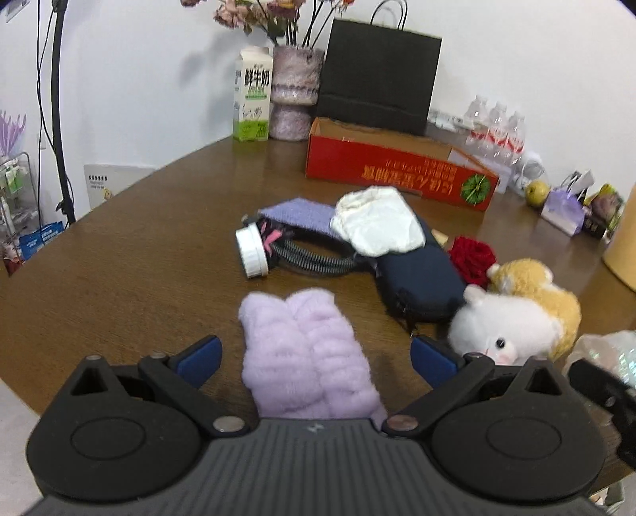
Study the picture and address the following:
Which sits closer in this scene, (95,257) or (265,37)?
(95,257)

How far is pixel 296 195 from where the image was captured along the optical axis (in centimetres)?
38.5

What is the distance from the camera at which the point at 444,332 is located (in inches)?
8.10

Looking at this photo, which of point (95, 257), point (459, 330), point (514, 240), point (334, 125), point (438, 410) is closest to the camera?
point (438, 410)

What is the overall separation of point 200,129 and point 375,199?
741mm

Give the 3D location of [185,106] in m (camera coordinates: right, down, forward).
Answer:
(-0.404, -0.491, 0.755)

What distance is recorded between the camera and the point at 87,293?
0.19 m

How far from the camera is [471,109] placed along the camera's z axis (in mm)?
629

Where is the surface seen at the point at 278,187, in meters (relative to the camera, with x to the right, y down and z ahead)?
(-0.054, -0.109, 0.404)

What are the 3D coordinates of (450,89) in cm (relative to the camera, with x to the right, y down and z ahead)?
(35.2, -46.2, 62.0)

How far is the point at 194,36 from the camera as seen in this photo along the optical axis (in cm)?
62.4

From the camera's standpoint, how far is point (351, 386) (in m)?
0.11

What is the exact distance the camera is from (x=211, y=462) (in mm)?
45

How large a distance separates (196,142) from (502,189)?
88.3cm

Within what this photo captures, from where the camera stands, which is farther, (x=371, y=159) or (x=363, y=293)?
(x=371, y=159)

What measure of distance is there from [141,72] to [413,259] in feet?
3.34

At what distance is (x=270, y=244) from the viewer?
0.24 m

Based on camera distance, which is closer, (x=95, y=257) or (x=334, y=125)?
(x=95, y=257)

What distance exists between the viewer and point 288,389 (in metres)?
0.11

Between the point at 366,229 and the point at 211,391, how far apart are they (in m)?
0.17

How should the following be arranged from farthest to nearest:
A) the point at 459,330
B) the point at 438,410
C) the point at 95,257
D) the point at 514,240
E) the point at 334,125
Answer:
1. the point at 334,125
2. the point at 514,240
3. the point at 95,257
4. the point at 459,330
5. the point at 438,410

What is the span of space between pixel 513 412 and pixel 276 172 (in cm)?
45.8

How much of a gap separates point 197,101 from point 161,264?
2.441 ft
